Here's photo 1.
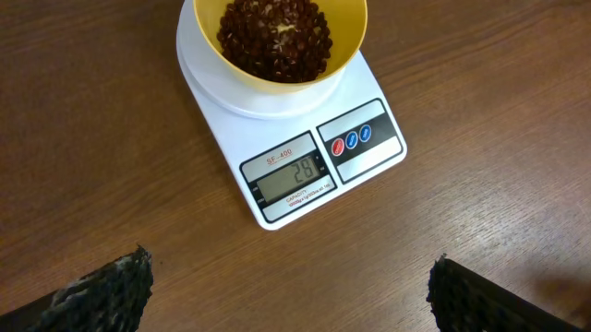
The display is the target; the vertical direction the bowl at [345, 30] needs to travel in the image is down.
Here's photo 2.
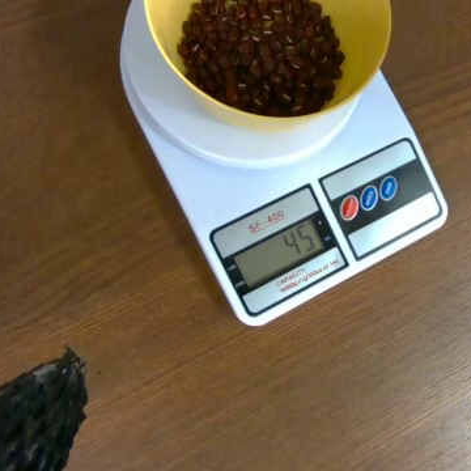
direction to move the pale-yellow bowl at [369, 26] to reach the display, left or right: left
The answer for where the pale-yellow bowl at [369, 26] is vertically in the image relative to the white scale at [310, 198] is up.
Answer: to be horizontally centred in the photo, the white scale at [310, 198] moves left.
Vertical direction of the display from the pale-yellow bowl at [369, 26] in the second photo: down
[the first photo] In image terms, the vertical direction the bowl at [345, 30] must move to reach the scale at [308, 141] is down.
